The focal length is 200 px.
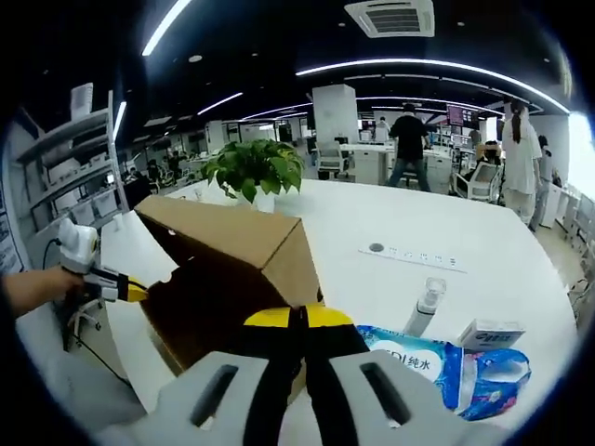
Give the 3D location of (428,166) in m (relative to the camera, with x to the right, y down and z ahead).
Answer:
(1.865, -0.760, 2.293)

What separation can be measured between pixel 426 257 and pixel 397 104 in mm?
6607

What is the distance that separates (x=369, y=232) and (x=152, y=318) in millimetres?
564

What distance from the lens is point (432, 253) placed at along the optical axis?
41.0 cm

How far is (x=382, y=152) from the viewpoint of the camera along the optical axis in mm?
2775

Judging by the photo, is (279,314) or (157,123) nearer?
(279,314)

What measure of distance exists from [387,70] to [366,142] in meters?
2.115

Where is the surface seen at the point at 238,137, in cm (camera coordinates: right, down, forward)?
(-199.5, -273.3, 594.2)

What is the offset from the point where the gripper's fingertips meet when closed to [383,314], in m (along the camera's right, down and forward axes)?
(0.136, 0.109, 0.160)

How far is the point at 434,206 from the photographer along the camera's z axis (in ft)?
2.162

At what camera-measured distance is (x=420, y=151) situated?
214.4 centimetres

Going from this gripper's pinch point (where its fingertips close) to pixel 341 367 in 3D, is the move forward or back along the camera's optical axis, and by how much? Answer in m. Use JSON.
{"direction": "back", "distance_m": 0.076}

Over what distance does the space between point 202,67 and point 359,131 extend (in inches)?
176.46

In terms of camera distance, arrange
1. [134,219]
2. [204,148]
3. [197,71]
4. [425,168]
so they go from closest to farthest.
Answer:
[134,219]
[425,168]
[197,71]
[204,148]

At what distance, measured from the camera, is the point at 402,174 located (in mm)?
2434

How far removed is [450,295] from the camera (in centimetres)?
28.0

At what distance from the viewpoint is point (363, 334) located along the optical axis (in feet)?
0.735

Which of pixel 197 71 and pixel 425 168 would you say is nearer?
pixel 425 168

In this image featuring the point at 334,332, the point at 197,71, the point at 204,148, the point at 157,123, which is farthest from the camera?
the point at 204,148

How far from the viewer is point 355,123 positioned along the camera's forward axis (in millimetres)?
5095

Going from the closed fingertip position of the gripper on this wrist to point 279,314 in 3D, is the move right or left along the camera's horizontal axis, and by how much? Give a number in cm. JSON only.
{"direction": "left", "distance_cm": 2.1}

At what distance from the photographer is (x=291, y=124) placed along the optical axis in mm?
5790

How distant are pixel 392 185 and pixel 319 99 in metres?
3.896

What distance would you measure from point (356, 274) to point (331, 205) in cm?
40.6

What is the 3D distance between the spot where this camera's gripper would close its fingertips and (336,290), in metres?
0.256

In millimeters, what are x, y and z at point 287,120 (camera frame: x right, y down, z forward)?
(-337, -3210, 5753)

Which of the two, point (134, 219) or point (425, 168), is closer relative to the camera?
point (134, 219)
